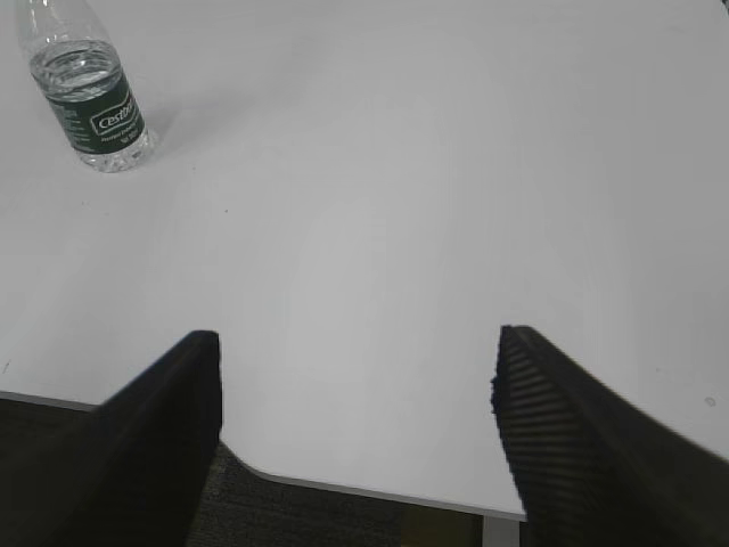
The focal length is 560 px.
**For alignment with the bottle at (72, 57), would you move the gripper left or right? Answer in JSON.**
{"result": "left"}

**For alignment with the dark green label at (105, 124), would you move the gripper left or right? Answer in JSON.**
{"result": "left"}

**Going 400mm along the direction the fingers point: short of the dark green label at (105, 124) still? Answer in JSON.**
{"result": false}

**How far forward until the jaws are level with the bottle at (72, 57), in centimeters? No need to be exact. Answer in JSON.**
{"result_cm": 31}

